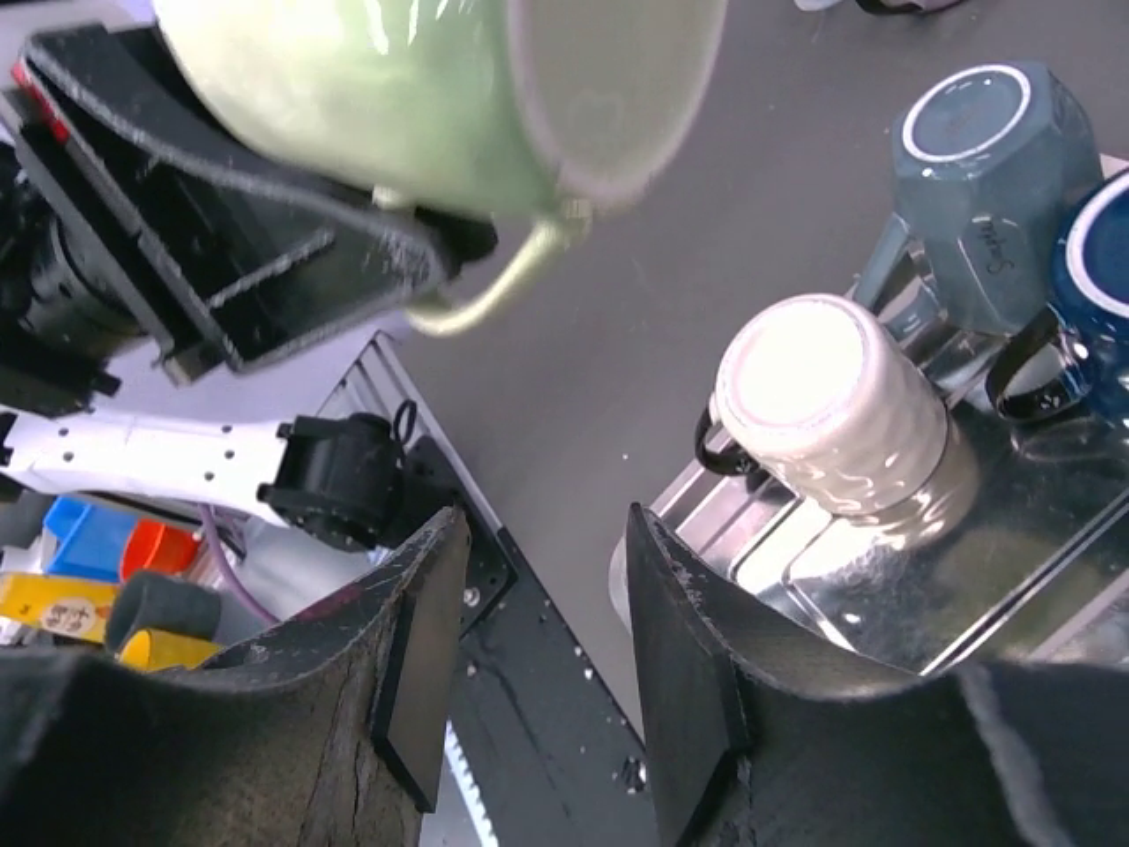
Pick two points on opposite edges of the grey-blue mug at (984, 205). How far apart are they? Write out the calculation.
True size ≈ 12.5 cm
Endpoints: (957, 326), (1017, 63)
Apparent size = √((1017 − 957)² + (326 − 63)²) = 270 px
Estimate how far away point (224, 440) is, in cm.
47.8
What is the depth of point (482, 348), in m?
0.650
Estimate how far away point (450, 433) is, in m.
0.631
